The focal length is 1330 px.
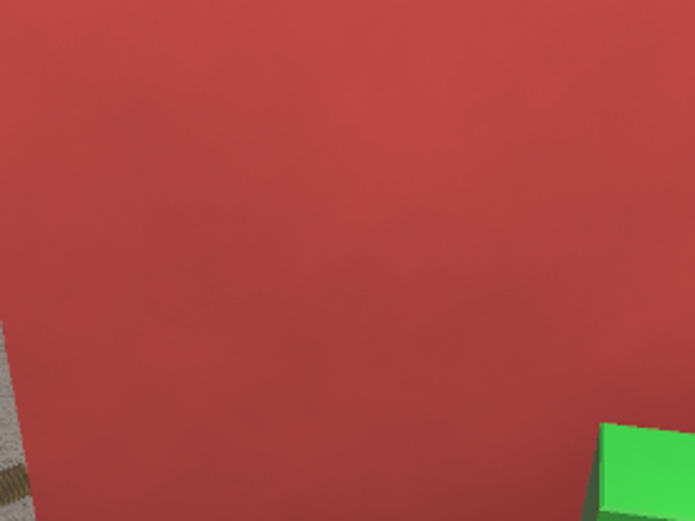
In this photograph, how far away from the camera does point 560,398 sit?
0.389m

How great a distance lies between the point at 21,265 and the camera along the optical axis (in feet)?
1.128

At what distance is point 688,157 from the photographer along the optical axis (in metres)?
0.345

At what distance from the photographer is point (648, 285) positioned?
36.8cm

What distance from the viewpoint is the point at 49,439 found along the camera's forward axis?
379 millimetres

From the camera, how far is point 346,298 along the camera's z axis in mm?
360

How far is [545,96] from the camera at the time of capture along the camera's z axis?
1.086ft

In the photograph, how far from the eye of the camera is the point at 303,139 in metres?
0.331
